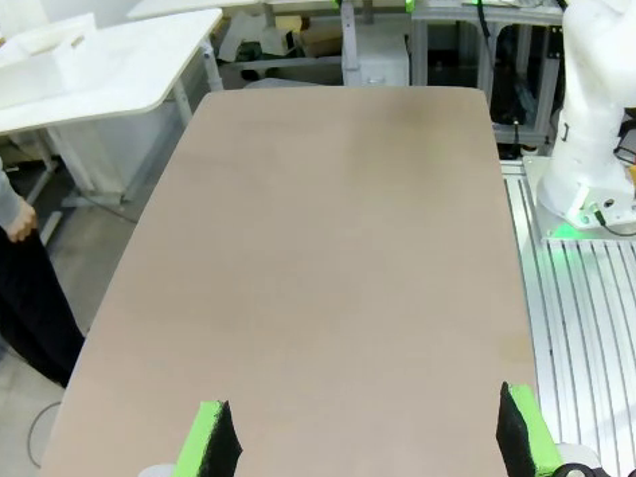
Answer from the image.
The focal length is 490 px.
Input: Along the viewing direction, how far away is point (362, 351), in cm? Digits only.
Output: 58.2
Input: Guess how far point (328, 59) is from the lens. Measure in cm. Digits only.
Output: 264.0
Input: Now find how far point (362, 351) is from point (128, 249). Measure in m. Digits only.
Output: 0.416
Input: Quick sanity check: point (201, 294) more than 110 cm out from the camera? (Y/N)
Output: N
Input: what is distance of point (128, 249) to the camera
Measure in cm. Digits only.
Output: 75.0
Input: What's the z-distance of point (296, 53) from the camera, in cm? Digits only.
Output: 282.5
